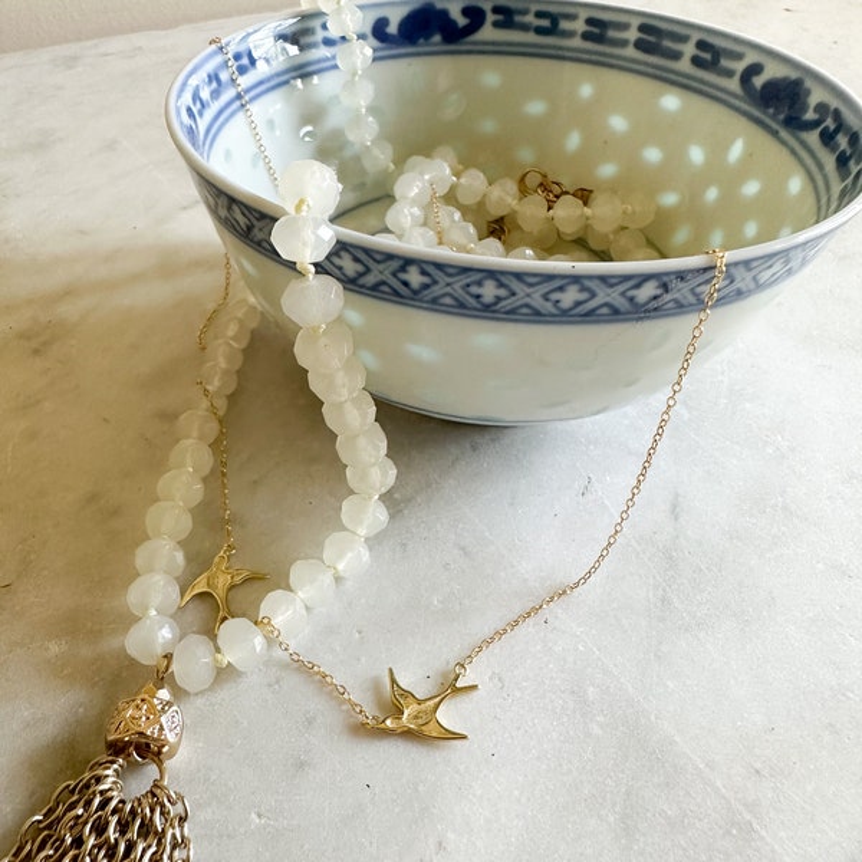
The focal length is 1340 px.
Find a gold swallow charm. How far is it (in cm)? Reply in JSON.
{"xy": [420, 711], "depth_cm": 21.3}
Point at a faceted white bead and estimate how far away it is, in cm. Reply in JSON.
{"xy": [313, 300], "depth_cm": 21.2}
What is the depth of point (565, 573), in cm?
23.5
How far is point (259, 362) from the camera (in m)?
0.280
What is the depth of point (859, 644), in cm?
22.4
